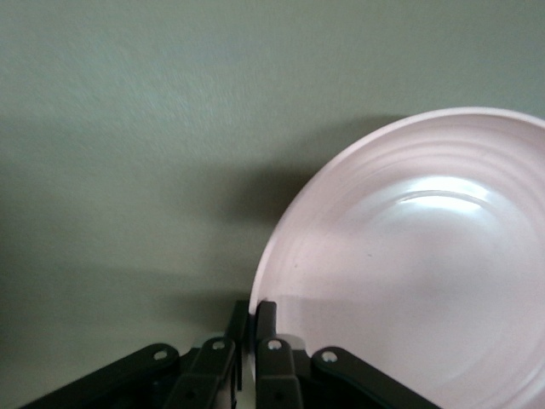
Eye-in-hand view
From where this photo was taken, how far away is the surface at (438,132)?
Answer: Roughly 15.6 centimeters
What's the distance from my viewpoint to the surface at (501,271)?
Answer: Roughly 18.0 centimeters
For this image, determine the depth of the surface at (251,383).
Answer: Roughly 19.6 centimeters
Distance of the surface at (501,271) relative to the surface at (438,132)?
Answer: Roughly 8.9 centimeters
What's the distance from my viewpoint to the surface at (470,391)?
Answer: Roughly 18.8 centimeters
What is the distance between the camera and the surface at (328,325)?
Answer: Roughly 18.2 centimeters
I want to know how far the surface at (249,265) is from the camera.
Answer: Roughly 18.3 centimeters
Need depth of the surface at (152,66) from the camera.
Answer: Roughly 16.3 centimeters
